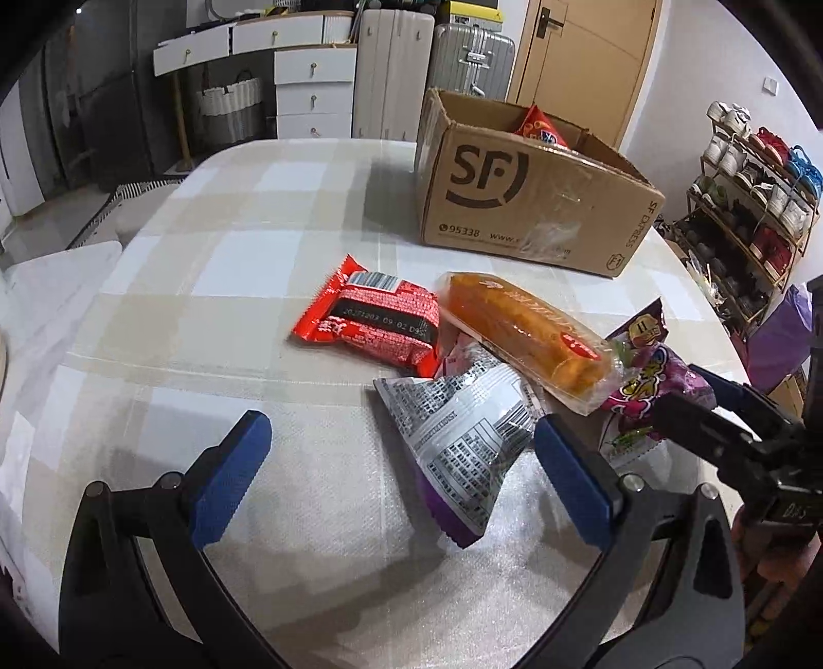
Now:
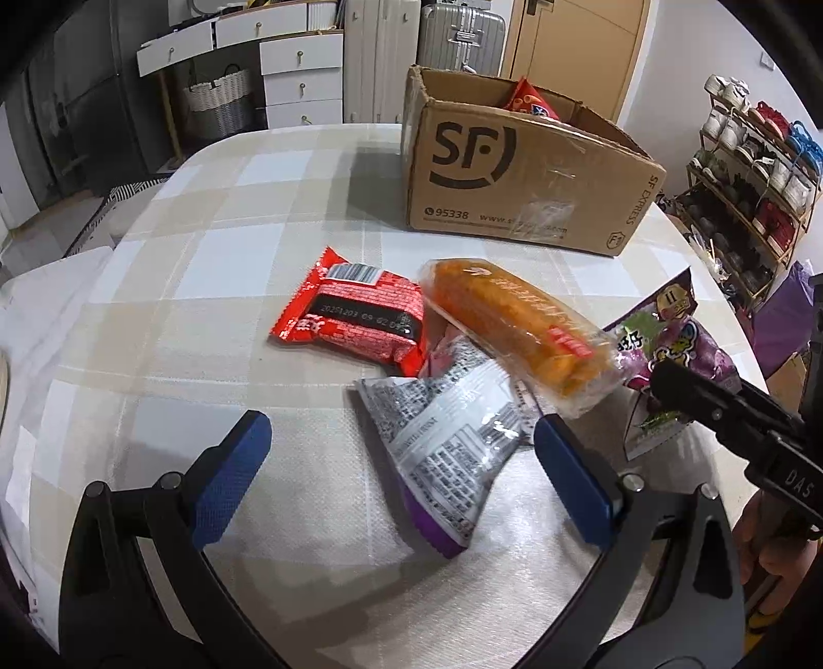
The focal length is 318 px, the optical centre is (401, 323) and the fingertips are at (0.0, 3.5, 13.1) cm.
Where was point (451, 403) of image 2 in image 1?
[470, 399]
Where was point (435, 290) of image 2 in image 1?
[450, 300]
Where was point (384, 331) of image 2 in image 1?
[403, 334]
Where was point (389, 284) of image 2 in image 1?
[408, 292]
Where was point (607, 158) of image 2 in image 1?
[611, 184]
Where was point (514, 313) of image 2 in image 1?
[526, 321]
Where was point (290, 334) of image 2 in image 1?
[311, 334]
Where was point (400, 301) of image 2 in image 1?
[419, 308]
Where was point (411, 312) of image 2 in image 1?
[429, 318]
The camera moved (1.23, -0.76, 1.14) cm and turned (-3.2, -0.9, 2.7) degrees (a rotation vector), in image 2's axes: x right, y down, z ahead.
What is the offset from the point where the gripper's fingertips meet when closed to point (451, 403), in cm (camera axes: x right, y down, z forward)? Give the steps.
Match in image 1: (470, 399)
Lens distortion: small
With the camera's turn undone = (470, 399) rotated by (3.2, 0.9, -2.7) degrees = (477, 377)
Parallax in x = 477 - 451 = 26 px
Pixels from centre = 477 - 401 = 76 px
Depth = (focal length * move right - pixels from centre * move ahead) / parallax = (318 * 1.23 - 76 * 1.14) / 26 = (391.14 - 86.64) / 26 = 304.5 / 26 = 11.7 cm
Right of the camera ~ 1.9 cm
Down from the camera ~ 3.1 cm
From the fingertips = (right, down, depth) - fingertips = (1.9, 3.1, 11.7) - (0.0, 3.5, 13.1) = (1.9, -0.4, -1.4) cm
Between the fingers? yes
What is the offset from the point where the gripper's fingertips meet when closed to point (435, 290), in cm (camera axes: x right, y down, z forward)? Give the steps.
Match in image 1: (450, 300)
Lens distortion: small
With the camera's turn undone = (450, 300) rotated by (3.2, 0.9, -2.7) degrees = (454, 280)
Parallax in x = 454 - 435 = 19 px
Pixels from centre = 454 - 401 = 53 px
Depth = (focal length * move right - pixels from centre * move ahead) / parallax = (318 * 1.23 - 53 * 1.14) / 19 = (391.14 - 60.42) / 19 = 330.72 / 19 = 17.4 cm
Right of the camera = (x - centre x) * depth / focal length = (435 - 401) * 17.4 / 318 = 1.9 cm
Down from the camera = (y - centre y) * depth / focal length = (290 - 323) * 17.4 / 318 = -1.8 cm
From the fingertips = (right, down, depth) - fingertips = (1.9, -1.8, 17.4) - (0.0, 3.5, 13.1) = (1.9, -5.3, 4.3) cm
Between the fingers? no
